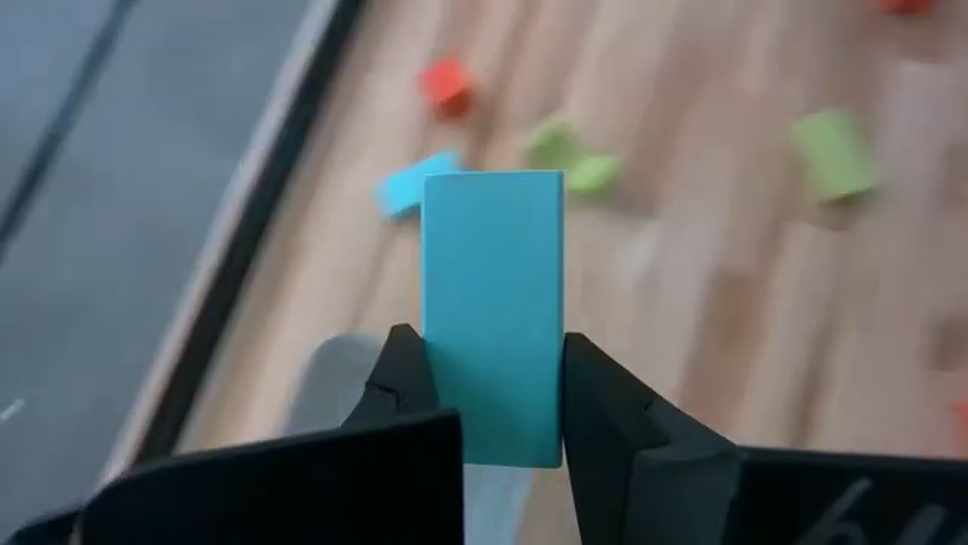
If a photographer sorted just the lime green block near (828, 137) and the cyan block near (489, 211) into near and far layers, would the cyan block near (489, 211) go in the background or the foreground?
the foreground

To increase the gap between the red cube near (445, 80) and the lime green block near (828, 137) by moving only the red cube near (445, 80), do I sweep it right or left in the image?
left

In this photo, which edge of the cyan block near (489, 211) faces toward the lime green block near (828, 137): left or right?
right

